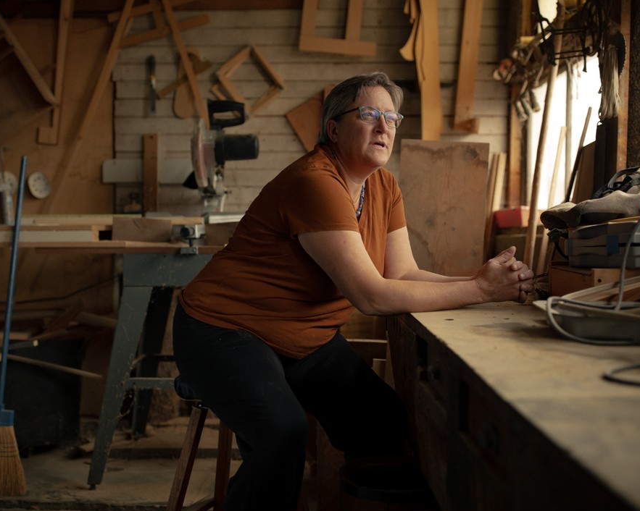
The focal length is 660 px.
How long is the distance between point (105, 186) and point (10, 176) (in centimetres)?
59

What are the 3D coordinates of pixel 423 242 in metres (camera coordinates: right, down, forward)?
(0.45, -0.06, 2.86)

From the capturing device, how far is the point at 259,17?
13.9ft

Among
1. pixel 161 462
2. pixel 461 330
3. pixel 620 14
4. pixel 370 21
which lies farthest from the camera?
pixel 370 21

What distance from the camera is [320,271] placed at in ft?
6.36

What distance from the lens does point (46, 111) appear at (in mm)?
4276

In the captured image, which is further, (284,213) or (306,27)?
(306,27)

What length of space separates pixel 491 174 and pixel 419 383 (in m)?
2.74

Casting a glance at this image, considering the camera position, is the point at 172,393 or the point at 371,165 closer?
the point at 371,165

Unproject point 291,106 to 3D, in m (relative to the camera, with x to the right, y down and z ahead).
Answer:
(-0.19, -0.96, 4.25)

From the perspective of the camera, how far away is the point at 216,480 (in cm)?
241

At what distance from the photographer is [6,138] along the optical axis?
4.24 m

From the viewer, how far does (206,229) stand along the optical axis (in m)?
3.36

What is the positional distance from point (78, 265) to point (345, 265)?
3041 millimetres

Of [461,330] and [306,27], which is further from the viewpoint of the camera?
[306,27]

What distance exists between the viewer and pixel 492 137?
4.18 m

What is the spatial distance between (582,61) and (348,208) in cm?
215

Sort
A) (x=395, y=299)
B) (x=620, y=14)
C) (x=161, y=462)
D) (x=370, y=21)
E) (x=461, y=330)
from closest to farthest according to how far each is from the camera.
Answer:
(x=461, y=330) < (x=395, y=299) < (x=620, y=14) < (x=161, y=462) < (x=370, y=21)

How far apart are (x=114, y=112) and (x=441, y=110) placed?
2.11 metres

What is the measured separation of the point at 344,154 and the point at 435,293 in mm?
573

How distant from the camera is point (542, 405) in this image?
79 cm

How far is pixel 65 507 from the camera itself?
2.94 m

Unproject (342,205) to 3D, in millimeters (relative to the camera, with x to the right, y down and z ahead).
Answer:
(61, -134, 1768)
